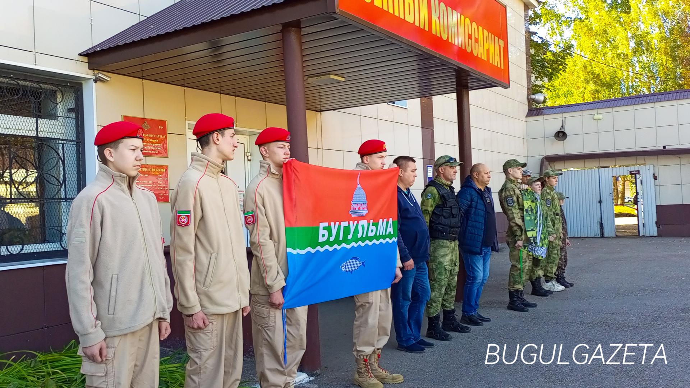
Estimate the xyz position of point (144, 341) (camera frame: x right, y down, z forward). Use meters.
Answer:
(-1.10, 0.81, 3.00)

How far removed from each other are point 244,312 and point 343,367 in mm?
1930

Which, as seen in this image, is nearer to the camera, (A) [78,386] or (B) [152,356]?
(B) [152,356]

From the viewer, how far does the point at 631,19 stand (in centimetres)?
2845

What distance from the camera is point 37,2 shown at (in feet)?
17.2

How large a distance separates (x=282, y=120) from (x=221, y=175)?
4.75 meters

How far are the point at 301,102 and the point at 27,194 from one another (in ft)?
8.90

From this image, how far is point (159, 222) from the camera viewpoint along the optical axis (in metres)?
3.23

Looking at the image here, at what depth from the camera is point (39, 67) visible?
5.14 metres

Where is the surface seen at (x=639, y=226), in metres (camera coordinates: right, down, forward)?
(9.38, 1.02, 17.45)

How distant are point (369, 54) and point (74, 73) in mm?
3044

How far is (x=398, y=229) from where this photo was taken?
543 centimetres

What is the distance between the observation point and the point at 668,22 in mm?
27688

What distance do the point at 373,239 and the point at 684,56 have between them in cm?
2968

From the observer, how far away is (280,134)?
13.6 ft

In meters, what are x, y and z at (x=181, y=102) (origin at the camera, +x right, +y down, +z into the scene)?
(-1.99, -1.11, 6.67)

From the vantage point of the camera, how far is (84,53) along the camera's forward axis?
5566 mm

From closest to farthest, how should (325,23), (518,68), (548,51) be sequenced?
(325,23) → (518,68) → (548,51)

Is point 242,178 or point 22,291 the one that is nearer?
point 22,291

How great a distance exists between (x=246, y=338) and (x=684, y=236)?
15890 mm

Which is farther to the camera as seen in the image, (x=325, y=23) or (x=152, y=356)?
(x=325, y=23)

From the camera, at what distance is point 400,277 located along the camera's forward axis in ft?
16.6

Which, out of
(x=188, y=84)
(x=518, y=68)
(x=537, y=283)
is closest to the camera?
(x=188, y=84)
